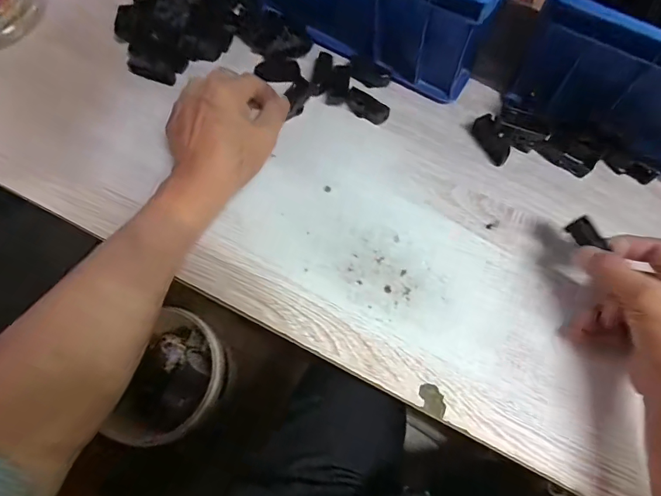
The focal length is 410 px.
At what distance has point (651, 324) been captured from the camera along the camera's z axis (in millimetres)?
263

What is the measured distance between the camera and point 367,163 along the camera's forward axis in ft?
1.34

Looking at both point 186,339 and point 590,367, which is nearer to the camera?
point 590,367

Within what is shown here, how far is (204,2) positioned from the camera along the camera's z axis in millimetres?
457

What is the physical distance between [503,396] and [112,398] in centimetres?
30.1

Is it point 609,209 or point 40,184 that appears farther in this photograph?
point 40,184

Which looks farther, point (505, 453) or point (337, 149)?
point (337, 149)

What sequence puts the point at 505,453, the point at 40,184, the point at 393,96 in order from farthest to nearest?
the point at 40,184 → the point at 393,96 → the point at 505,453

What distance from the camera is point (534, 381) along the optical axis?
0.33 m

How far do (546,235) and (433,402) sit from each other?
18.4 cm

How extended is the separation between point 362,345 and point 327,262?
0.08 metres

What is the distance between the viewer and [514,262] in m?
0.36

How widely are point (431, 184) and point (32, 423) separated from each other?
0.35m

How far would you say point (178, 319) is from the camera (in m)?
1.03

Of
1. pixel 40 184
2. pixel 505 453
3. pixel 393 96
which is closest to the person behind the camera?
pixel 505 453

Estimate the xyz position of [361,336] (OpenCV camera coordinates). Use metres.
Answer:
(0.027, 0.075, 0.352)

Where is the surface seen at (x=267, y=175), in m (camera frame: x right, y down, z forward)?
(-0.060, -0.070, 0.405)

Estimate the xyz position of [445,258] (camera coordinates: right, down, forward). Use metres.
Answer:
(0.105, 0.009, 0.369)

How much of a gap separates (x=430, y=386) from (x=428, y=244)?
12.5 centimetres

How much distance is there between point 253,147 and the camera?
35.9 centimetres

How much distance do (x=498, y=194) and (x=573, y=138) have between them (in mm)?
90

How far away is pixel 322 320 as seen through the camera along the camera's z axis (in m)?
0.36

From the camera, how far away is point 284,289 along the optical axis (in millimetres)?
370
